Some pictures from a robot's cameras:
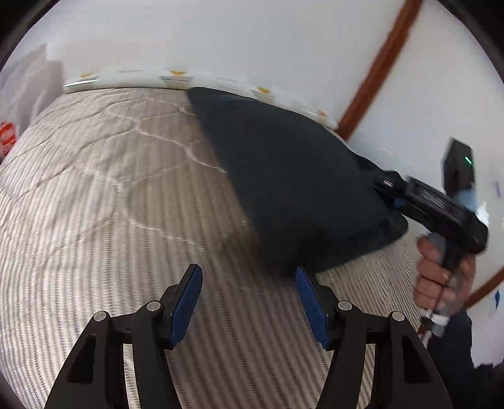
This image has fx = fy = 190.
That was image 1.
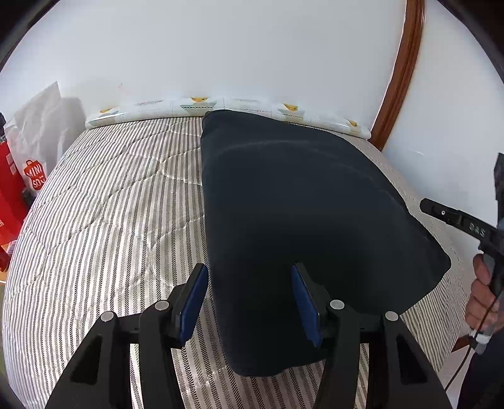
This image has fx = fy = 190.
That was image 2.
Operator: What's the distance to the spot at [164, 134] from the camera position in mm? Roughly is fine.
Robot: 342 millimetres.
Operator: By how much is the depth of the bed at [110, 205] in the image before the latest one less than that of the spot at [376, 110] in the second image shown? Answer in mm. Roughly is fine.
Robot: 377 millimetres.
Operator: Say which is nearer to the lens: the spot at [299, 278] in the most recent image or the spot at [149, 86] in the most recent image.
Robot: The spot at [299, 278] in the most recent image.
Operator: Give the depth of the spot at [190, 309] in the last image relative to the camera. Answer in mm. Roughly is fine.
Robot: 79 millimetres.
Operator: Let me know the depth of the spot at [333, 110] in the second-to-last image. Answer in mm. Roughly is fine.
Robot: 611 millimetres.
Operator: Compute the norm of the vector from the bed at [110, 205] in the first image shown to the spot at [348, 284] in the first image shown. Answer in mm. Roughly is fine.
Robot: 270 millimetres.
